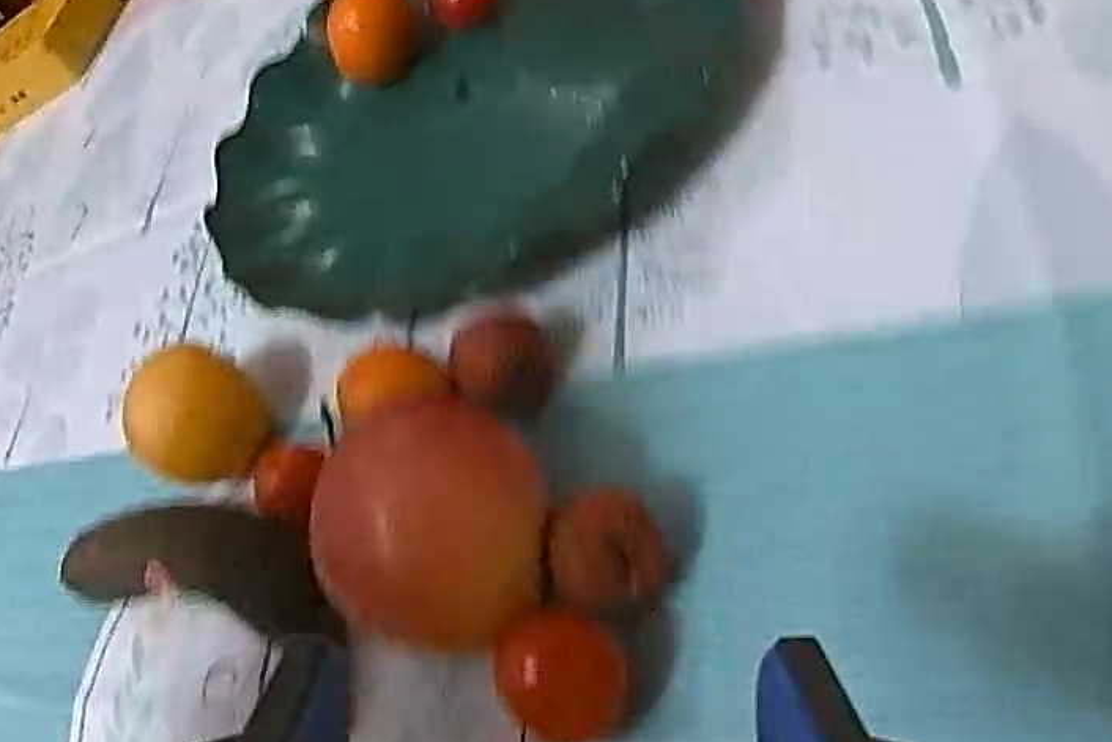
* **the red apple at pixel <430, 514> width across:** 2.3 inches
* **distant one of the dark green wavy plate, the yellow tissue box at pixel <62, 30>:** the yellow tissue box
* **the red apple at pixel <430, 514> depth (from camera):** 8.8 inches
